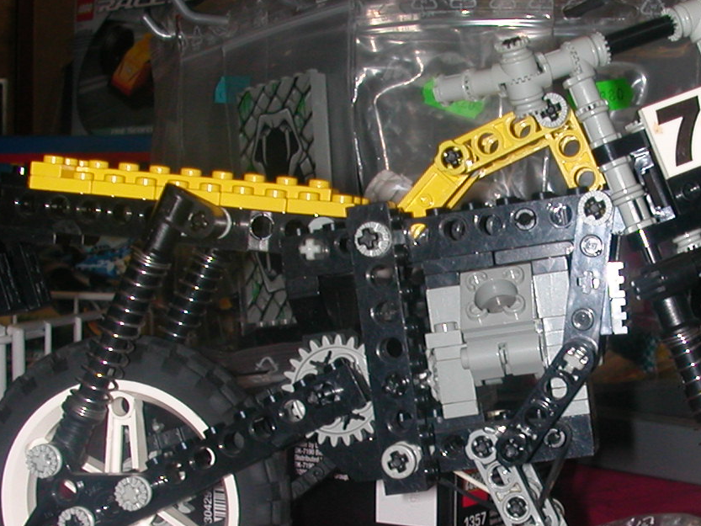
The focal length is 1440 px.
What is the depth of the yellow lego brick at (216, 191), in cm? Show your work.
Opposite edges: (28, 171), (365, 201)
Real size ≈ 8.2 cm
Apparent size = √((365 - 28)² + (201 - 171)²) = 338 px
Distance from the camera = focal length × real size / apparent size = 1440 × 8.2 / 338 = 34.9 cm
